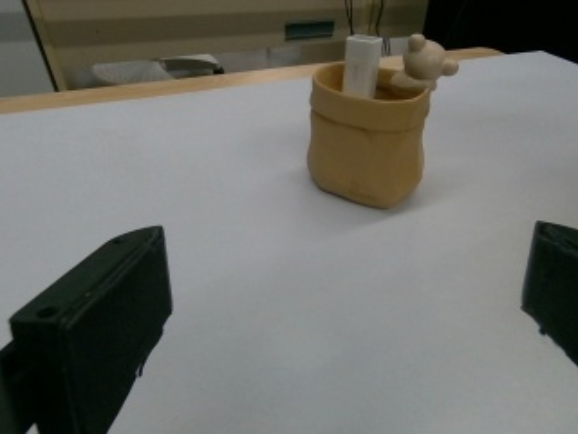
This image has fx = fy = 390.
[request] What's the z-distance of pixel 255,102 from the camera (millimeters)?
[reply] ~403 mm
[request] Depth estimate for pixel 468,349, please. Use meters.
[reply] ~0.187 m
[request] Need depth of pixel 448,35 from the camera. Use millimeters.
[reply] ~1357 mm
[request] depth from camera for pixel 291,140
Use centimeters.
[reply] ~34.4 cm
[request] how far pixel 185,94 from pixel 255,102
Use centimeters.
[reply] ~7.4 cm
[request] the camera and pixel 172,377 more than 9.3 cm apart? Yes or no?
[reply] Yes
